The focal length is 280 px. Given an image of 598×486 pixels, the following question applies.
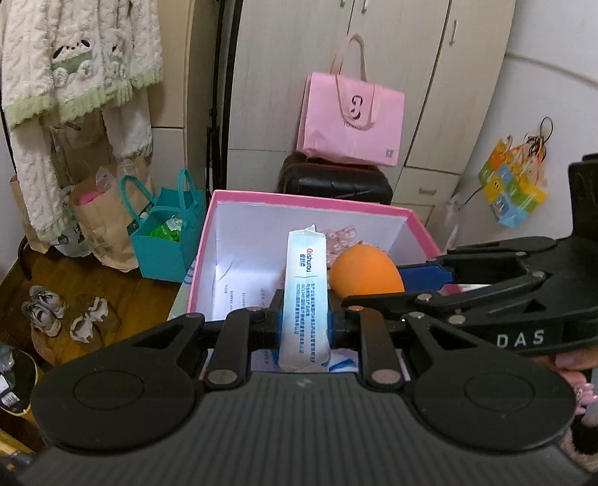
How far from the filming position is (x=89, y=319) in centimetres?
77.7

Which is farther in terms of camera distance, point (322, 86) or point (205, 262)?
point (322, 86)

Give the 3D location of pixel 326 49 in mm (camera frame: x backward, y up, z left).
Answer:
(-748, 573, -75)

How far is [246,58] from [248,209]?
706mm

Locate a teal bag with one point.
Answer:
[165,235]

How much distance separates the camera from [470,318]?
0.298 feet

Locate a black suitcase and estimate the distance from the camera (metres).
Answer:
(335,183), 0.833 metres

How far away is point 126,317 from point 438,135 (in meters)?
1.429

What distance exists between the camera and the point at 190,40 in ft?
2.446

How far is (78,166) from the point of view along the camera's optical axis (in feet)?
2.912

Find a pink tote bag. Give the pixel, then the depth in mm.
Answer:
(351, 119), 805 mm

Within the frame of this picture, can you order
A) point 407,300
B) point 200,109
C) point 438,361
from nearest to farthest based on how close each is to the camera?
point 438,361 < point 407,300 < point 200,109

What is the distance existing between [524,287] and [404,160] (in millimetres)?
1067

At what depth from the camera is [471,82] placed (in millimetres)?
854

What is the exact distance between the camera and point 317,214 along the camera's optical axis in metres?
0.274

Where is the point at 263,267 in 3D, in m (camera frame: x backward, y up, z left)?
(-0.314, -0.042, 0.044)

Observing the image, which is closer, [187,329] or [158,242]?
[187,329]

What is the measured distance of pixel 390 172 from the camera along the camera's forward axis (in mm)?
1095

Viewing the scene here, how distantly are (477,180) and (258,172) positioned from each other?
0.954 m

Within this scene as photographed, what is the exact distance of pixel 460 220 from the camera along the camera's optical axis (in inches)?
46.17
